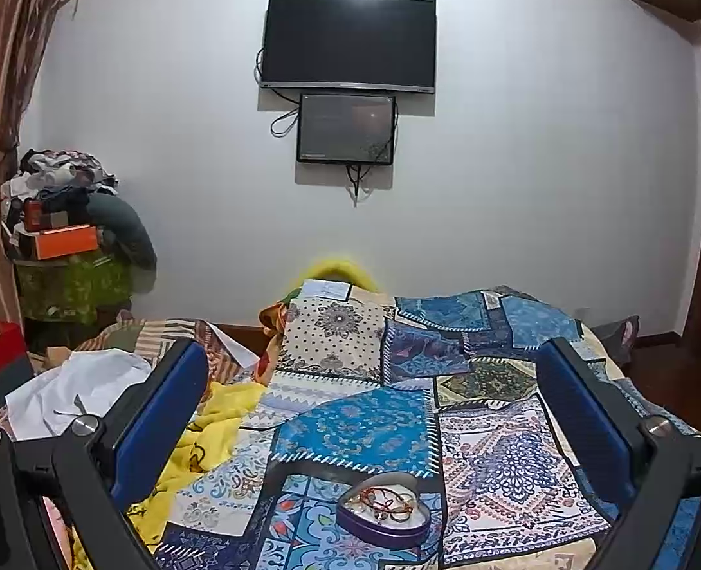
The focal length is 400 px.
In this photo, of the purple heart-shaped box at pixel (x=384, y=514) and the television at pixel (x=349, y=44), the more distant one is the television.
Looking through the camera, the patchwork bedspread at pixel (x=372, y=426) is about 0.56 metres away.
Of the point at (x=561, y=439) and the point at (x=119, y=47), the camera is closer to the point at (x=561, y=439).
